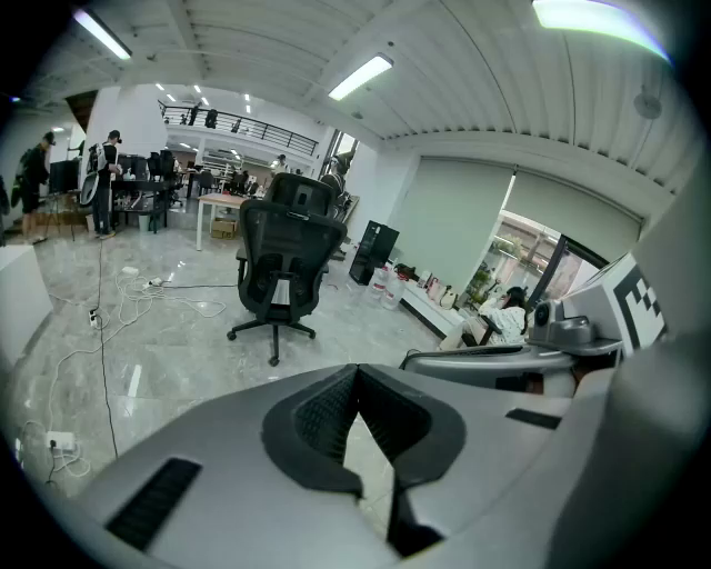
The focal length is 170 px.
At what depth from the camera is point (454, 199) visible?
2.198 meters

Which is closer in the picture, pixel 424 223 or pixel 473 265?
pixel 473 265

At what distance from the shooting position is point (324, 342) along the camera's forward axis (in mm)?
1429

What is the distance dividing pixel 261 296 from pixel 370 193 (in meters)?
3.458

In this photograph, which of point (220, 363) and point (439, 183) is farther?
point (439, 183)

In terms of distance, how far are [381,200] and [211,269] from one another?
124.98 inches

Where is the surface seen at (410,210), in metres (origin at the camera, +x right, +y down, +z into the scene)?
(1.016, -1.300, 2.871)

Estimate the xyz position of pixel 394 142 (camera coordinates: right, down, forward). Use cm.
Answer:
(82.6, -288.4, 286.2)

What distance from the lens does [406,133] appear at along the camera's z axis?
2.543 meters

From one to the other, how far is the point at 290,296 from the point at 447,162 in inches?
122.28

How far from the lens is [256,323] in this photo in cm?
116.1

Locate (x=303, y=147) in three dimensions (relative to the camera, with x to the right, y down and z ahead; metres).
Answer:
(-1.964, -5.133, 5.271)

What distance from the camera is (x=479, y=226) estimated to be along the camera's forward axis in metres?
1.940

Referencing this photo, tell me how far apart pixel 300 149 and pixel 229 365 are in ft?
23.635

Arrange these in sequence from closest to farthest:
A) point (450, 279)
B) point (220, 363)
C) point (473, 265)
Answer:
point (220, 363) → point (473, 265) → point (450, 279)

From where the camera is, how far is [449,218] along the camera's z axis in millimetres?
2290

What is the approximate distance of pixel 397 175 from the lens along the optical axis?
2.928 m

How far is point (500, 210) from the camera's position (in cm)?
169.4

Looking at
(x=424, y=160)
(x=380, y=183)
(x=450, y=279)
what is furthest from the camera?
(x=380, y=183)

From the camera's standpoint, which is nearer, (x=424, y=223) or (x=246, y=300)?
(x=246, y=300)

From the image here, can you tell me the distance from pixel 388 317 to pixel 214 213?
3.591 meters

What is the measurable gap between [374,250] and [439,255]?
3.327ft

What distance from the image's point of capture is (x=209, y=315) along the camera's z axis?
3.762ft
